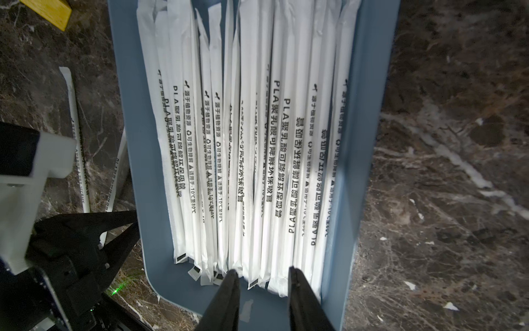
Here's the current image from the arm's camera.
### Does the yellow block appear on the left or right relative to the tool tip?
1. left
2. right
1

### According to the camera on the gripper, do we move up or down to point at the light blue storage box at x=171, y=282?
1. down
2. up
1

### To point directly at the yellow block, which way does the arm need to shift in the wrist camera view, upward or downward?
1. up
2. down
1

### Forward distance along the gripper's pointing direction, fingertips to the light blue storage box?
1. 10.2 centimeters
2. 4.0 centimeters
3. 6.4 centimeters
3

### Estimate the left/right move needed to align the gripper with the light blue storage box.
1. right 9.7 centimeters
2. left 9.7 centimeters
2

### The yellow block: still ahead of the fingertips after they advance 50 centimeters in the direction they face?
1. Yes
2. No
2

